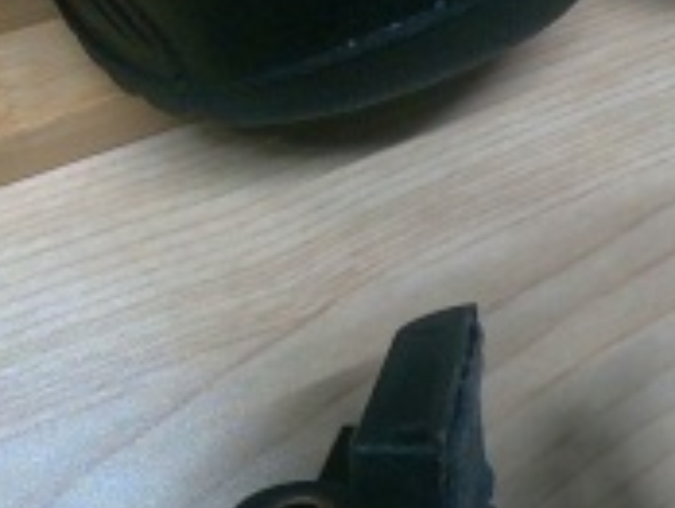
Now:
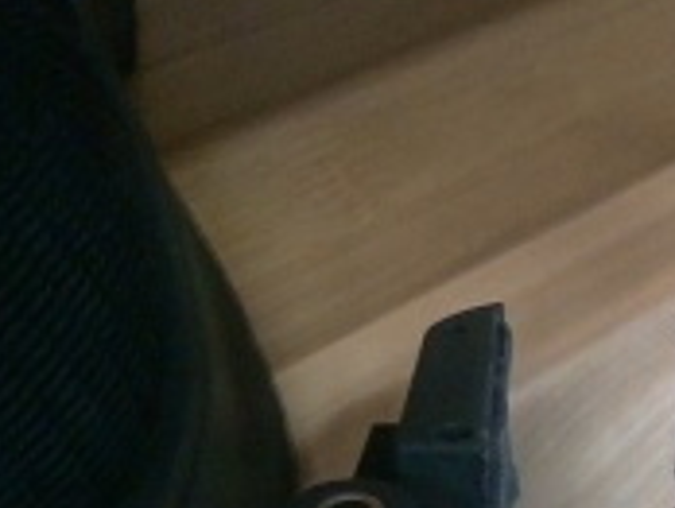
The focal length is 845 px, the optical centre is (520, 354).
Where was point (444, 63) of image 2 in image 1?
out of view
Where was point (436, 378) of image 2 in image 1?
on the gripper
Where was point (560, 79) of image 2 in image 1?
out of view
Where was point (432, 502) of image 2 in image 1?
on the gripper
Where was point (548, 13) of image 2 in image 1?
out of view
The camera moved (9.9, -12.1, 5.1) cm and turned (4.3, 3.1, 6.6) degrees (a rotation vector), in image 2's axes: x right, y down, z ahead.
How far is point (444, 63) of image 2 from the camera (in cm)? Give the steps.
Match in image 1: out of view, so can't triangulate
Depth ≈ 18.7 cm
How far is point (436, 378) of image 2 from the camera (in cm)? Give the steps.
Match in image 1: it moves with the camera, so can't triangulate
Depth ≈ 8.5 cm
